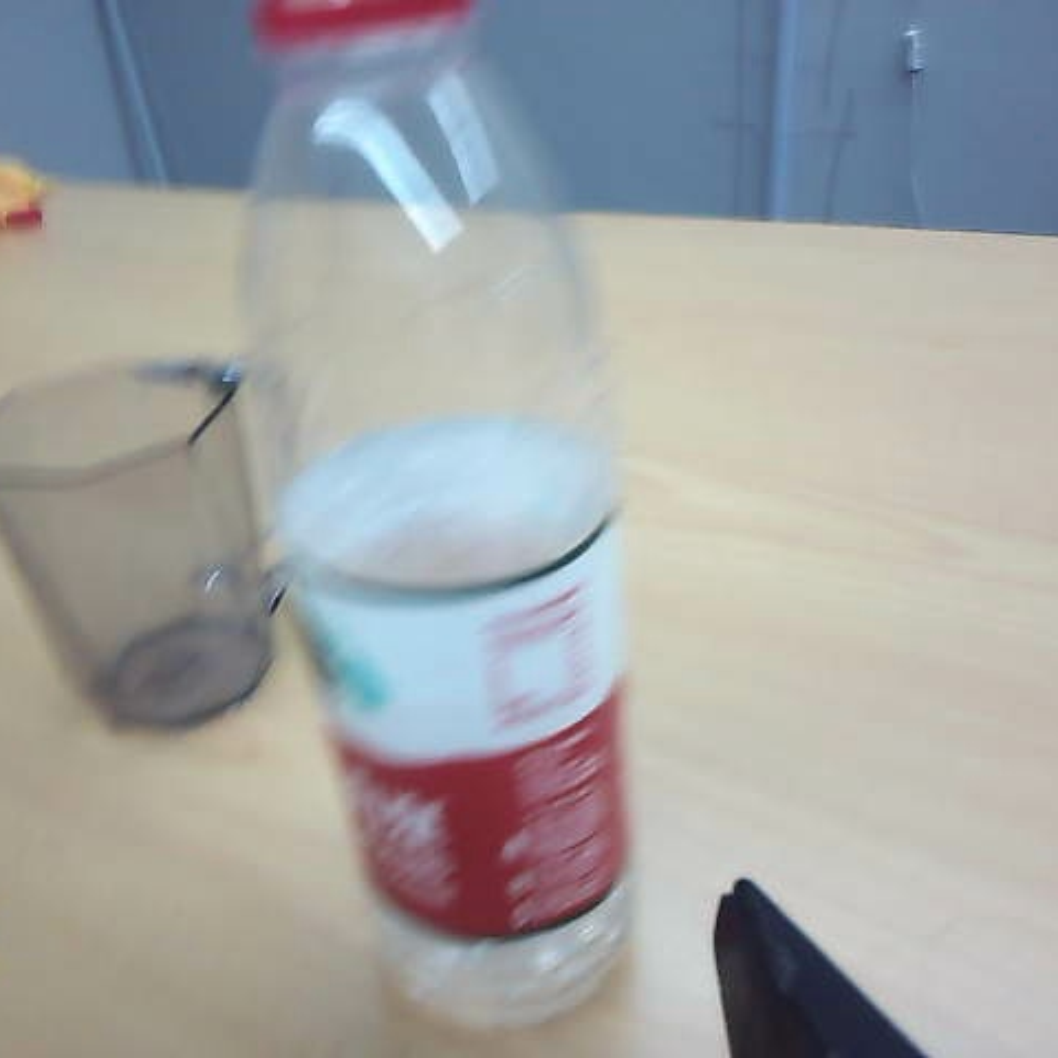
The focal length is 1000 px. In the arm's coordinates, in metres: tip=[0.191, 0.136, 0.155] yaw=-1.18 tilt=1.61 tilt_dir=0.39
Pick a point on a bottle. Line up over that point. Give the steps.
Bottle: pixel (444, 552)
Where the gripper would land: below the image
Gap right in the image ≈ 0.007 m
Gap up in the image ≈ 0.074 m
Image right, in the arm's axes = (cos(yaw), sin(yaw)) = (cos(-1.18), sin(-1.18)) = (0.381, -0.925)
Image up, in the arm's axes = (-sin(yaw), cos(yaw)) = (0.925, 0.381)
Move = gap right × image right + gap up × image up = 0.007 × (0.381, -0.925) + 0.074 × (0.925, 0.381) = (0.071, 0.022) m
Goal = tip + move = (0.191, 0.136) + (0.071, 0.022) = (0.262, 0.158) m
Length of the move = √(0.071² + 0.022²) = 0.074 m
Lined up already (within 0.02 m)? 0.074 ≥ 0.02, so no
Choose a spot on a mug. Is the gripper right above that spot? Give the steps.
Mug: pixel (137, 538)
Where the gripper would land: below the image
Gap right in the image ≈ -0.086 m
Gap up in the image ≈ 0.178 m
Image right, in the arm's axes = (cos(yaw), sin(yaw)) = (cos(-1.18), sin(-1.18)) = (0.381, -0.925)
Image up, in the arm's axes = (-sin(yaw), cos(yaw)) = (0.925, 0.381)
Move = gap right × image right + gap up × image up = -0.086 × (0.381, -0.925) + 0.178 × (0.925, 0.381) = (0.132, 0.147) m
Goal = tip + move = (0.191, 0.136) + (0.132, 0.147) = (0.323, 0.283) m
Length of the move = √(0.132² + 0.147²) = 0.198 m
Lined up (within 0.02 m)? 0.198 ≥ 0.02, so no
